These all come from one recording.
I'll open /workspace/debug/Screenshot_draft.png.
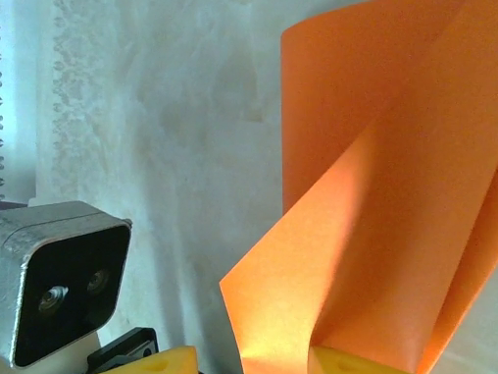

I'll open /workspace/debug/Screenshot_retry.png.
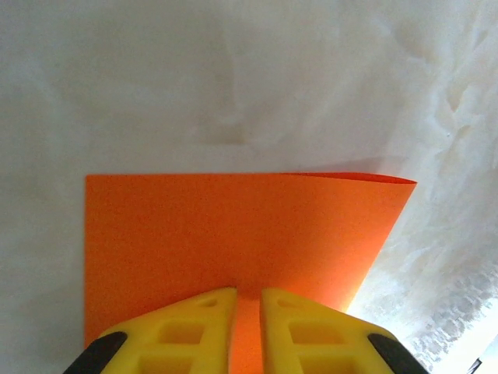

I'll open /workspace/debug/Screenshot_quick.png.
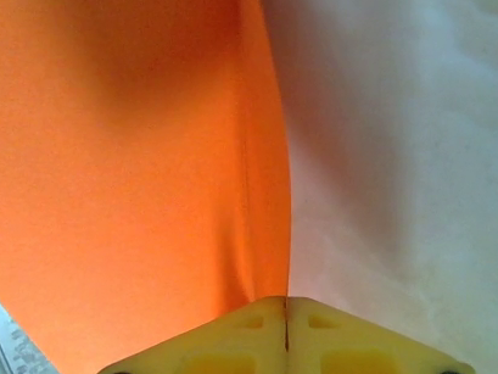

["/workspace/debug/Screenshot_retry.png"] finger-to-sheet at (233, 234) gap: 2.7cm
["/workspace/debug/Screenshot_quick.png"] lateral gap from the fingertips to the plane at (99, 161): left by 4.1cm
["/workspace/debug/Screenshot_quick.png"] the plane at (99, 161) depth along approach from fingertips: 2.4cm
